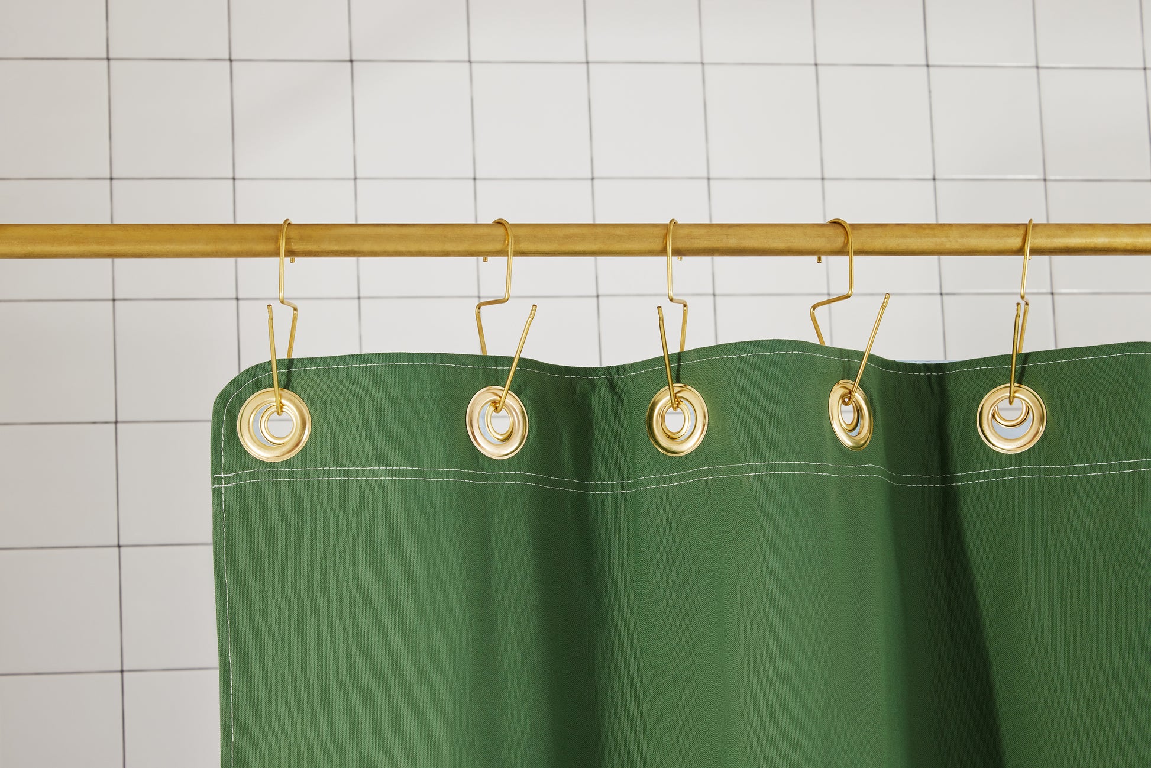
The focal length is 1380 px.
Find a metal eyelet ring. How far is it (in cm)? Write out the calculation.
Pixel: (261, 432)
Endpoints: (239, 438), (307, 412)
Size in pixels = sqrt((307 - 239)^2 + (438 - 412)^2) = 73 px
Physical size: about 3.4 cm
Depth = focal length * physical size / size in pixels = 1380 * 3.4 / 73 = 64.3 cm
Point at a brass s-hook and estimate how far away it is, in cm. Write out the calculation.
Pixel: (294, 318)
Endpoints: (277, 415), (284, 219)
Size in pixels = sqrt((284 - 277)^2 + (415 - 219)^2) = 196 px
Physical size: about 9.1 cm
Depth = focal length * physical size / size in pixels = 1380 * 9.1 / 196 = 64.1 cm
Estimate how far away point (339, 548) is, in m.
0.64
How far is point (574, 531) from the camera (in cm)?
68.6
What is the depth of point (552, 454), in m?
0.68
